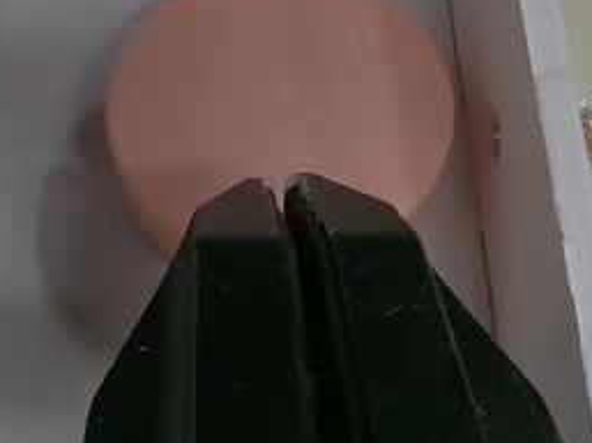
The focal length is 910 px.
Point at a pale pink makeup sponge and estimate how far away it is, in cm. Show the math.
Location: (270, 70)
Endpoints: (109, 127), (446, 72)
Size in pixels = √((446 − 109)² + (127 − 72)²) = 341 px
Physical size ≈ 5.5 cm
Depth = focal length × physical size / size in pixels = 910 × 5.5 / 341 = 14.7 cm
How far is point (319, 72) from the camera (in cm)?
14.7
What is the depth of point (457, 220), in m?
0.149
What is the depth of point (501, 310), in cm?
13.6
